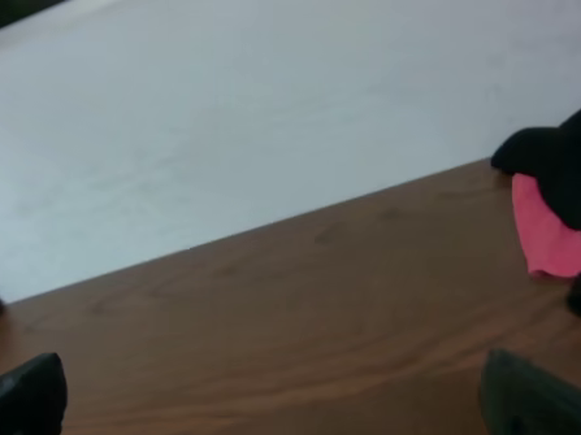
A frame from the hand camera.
Measured at the fingertips, my distance to the coral-red garment near (x=560, y=253) is 15 inches.
